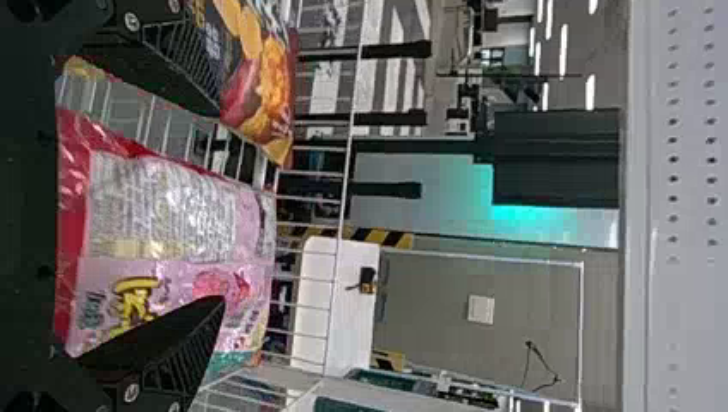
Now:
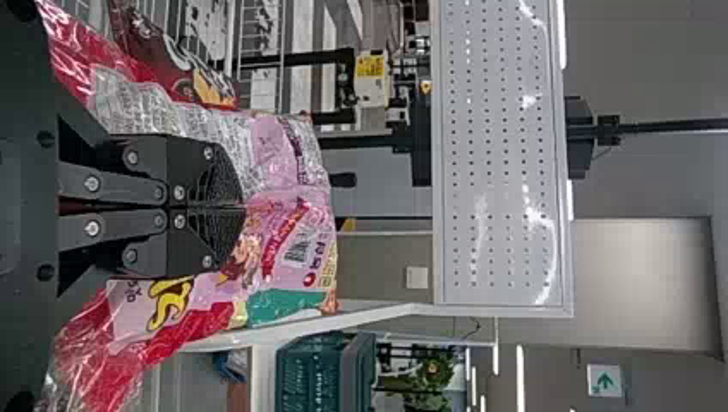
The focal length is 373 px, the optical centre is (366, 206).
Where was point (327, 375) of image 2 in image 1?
out of view
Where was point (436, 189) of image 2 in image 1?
[639, 225]
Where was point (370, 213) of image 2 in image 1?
[432, 230]
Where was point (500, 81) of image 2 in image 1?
out of view
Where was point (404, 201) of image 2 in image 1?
[477, 219]
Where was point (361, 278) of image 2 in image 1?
[415, 303]
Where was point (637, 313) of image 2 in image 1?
out of view
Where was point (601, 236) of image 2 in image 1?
out of view
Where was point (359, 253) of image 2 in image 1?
[416, 273]
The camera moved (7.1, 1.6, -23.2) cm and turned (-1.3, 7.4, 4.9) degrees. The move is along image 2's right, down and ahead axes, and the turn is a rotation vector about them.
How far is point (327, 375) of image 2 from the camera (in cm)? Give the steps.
In image 1: out of view, so can't triangulate
Estimated depth ≈ 106.1 cm
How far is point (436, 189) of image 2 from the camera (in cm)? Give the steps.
In image 1: (639, 225)
Lens distortion: small
With the camera's turn undone = (639, 225) rotated by (1.3, -7.4, -4.9) degrees = (571, 196)
Shift in x = 571 − 436 = 135 px
Pixels from centre = 571 − 366 = 205 px
Depth = (focal length × move right − pixels from centre × move ahead) / shift = (373 × 7.1 − 205 × (-23.2)) / 135 = (2648.3 − (-4756)) / 135 = 7404.3 / 135 = 54.8 cm
